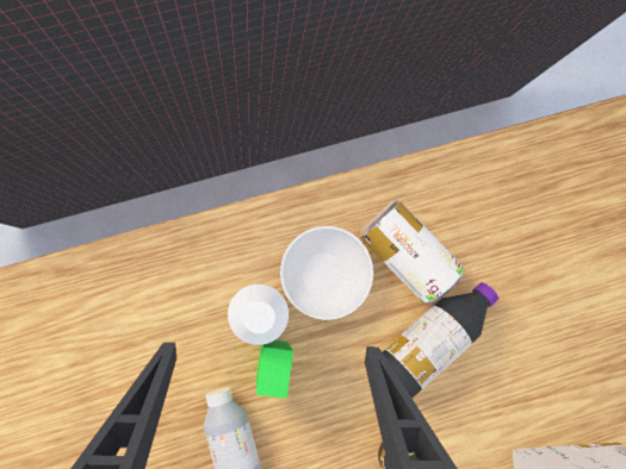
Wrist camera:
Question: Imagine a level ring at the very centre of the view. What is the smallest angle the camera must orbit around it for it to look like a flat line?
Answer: about 80°

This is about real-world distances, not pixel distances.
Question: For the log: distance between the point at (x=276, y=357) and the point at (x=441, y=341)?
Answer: about 198mm

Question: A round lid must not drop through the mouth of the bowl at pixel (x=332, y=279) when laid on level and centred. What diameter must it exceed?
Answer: about 108mm

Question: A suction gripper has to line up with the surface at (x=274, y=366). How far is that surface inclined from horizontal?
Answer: about 0°

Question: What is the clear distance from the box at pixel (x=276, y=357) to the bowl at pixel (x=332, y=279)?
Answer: about 42mm

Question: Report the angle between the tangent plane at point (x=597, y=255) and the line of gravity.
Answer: about 90°

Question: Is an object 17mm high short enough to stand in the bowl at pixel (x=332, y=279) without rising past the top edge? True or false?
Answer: true

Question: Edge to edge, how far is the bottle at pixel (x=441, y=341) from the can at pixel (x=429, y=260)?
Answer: about 8mm

